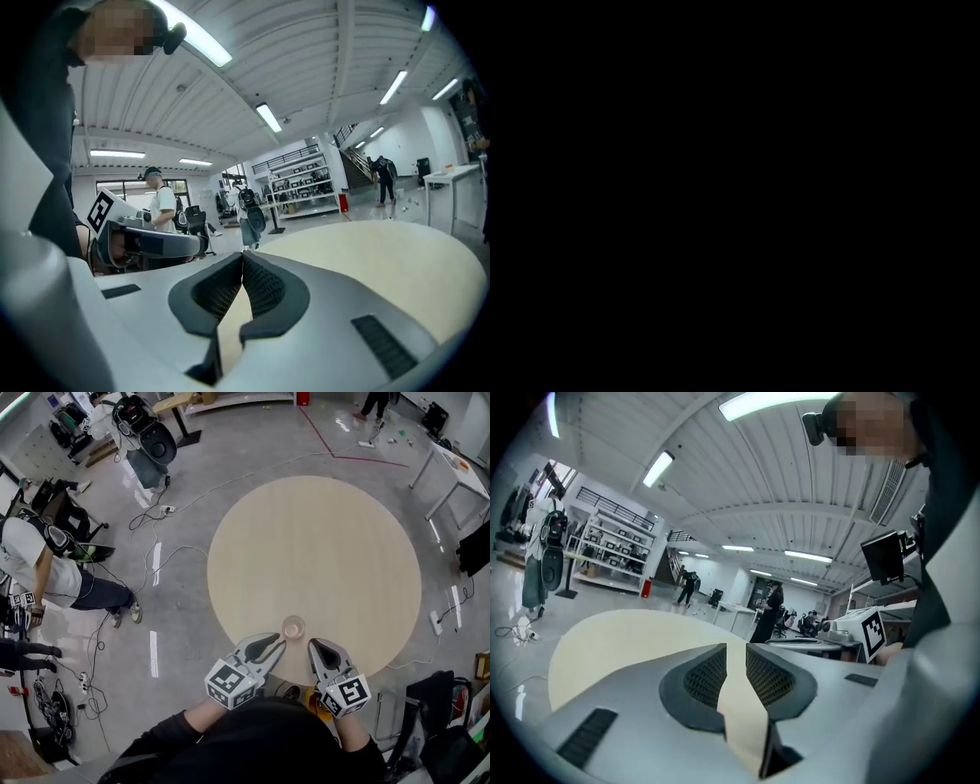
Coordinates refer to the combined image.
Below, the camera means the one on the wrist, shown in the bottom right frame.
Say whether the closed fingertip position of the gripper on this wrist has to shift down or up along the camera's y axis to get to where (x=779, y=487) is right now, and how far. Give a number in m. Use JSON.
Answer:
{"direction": "up", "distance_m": 1.753}

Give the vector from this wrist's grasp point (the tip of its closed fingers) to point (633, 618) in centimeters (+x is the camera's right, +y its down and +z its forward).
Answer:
(-59.3, 12.8, 41.5)

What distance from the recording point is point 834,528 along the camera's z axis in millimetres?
1847

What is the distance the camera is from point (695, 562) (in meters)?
5.66

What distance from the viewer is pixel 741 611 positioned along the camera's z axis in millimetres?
2405

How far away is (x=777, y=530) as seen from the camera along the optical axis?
282.2 cm

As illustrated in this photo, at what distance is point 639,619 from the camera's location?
0.54 m

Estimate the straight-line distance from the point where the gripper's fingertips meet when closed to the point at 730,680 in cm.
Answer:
42.9

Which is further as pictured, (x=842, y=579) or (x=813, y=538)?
(x=842, y=579)

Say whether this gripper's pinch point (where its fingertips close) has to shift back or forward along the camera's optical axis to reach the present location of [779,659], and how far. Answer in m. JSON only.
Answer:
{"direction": "back", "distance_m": 0.035}

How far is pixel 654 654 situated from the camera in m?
0.36

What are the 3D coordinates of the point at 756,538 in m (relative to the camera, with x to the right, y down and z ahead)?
(0.649, -1.593, 3.632)

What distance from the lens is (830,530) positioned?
198.1 cm

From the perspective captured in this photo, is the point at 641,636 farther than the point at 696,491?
No

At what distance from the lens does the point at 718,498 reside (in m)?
2.30

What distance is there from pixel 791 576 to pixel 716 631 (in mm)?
4859

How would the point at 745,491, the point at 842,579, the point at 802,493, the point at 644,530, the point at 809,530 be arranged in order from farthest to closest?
the point at 842,579 > the point at 644,530 > the point at 809,530 > the point at 745,491 > the point at 802,493

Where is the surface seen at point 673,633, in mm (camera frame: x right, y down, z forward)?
(-356, 269, 589)

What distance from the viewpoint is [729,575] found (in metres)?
4.97

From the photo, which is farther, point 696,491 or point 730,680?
point 696,491

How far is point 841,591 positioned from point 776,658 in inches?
235.86

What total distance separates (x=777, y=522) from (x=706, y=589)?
4053 millimetres

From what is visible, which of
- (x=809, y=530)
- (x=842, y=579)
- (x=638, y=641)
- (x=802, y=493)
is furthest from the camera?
(x=842, y=579)

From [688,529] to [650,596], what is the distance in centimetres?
281.9

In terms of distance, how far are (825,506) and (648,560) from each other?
4.72 m

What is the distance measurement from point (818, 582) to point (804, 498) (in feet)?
13.16

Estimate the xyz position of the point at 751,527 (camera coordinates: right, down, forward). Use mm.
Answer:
(449, -1695, 3056)
